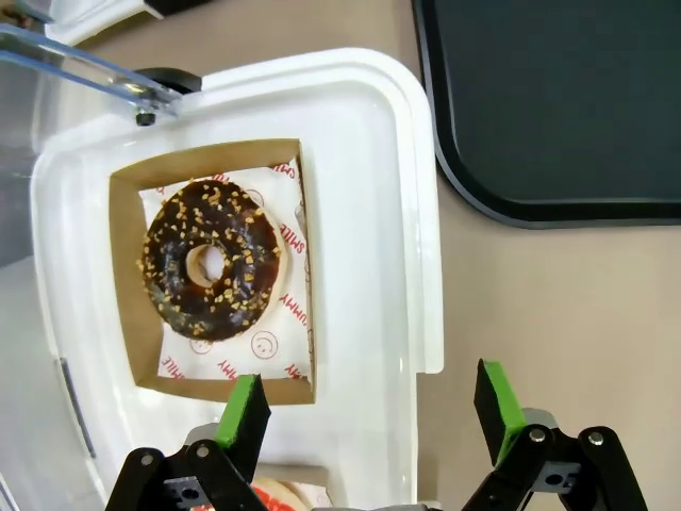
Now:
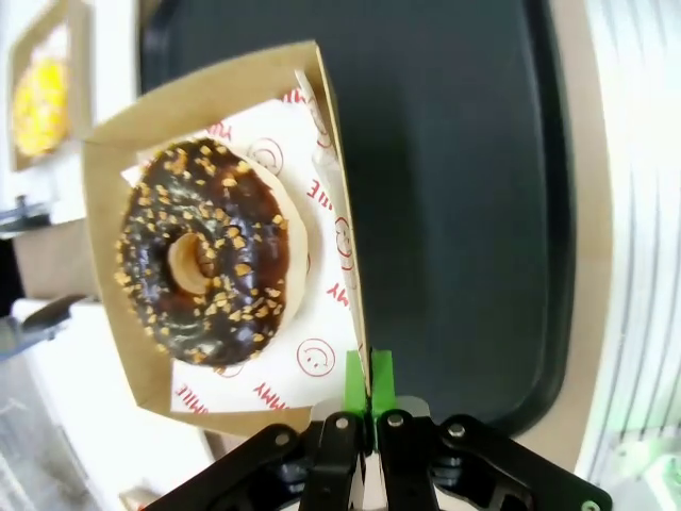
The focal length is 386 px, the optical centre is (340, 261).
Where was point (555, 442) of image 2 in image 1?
out of view
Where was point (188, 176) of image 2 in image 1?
moved
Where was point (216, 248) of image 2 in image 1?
moved
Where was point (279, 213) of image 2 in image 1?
moved
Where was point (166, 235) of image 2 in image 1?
moved
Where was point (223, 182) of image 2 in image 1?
moved
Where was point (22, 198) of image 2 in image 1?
out of view
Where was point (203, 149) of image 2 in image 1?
moved
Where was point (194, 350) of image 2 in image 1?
moved
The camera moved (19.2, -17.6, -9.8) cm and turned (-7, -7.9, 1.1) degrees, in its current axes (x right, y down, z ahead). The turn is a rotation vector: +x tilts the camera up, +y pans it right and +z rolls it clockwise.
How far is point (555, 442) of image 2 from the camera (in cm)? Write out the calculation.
Same point in image 1: out of view, so can't triangulate
Depth: about 21.6 cm
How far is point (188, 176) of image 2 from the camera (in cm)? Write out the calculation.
Same point in image 1: it moved, so can't triangulate
Depth: about 12.3 cm
